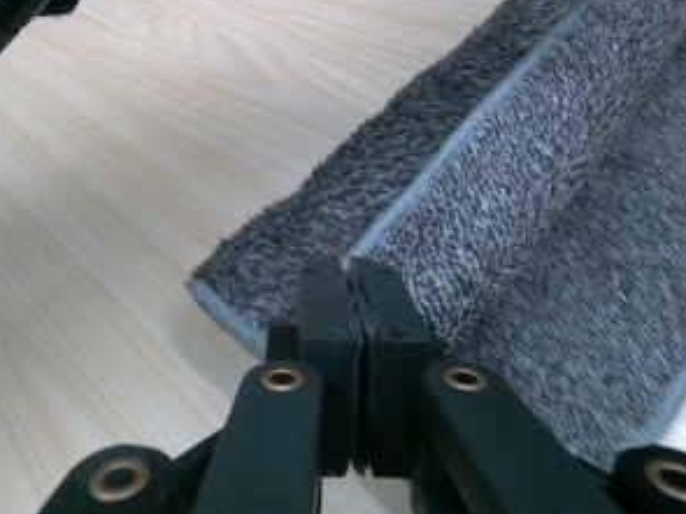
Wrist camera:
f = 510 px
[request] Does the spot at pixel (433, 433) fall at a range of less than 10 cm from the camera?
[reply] yes
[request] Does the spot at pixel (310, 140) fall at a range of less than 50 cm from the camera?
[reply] yes
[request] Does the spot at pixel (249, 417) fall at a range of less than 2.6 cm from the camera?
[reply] no
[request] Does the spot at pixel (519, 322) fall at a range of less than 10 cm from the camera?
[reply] no
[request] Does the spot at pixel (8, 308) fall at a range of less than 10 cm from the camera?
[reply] no
